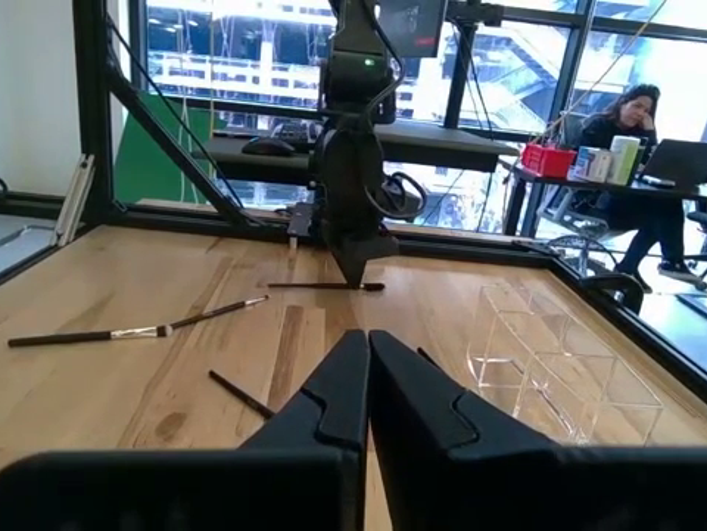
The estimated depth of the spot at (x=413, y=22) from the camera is 1.28m.
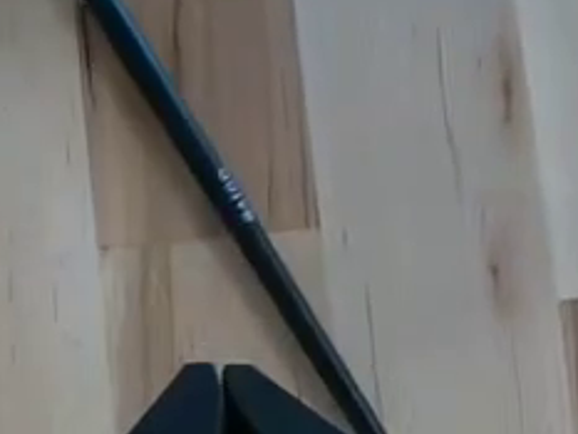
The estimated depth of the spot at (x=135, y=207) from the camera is 0.16m.
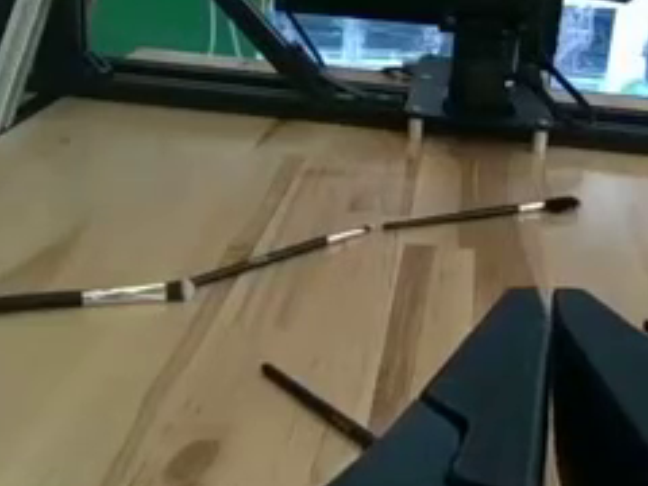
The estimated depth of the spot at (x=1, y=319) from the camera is 0.46m.
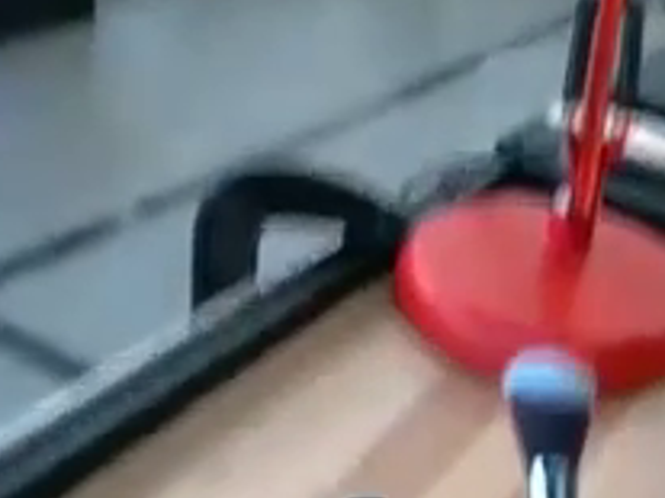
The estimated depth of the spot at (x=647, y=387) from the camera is 0.44m.
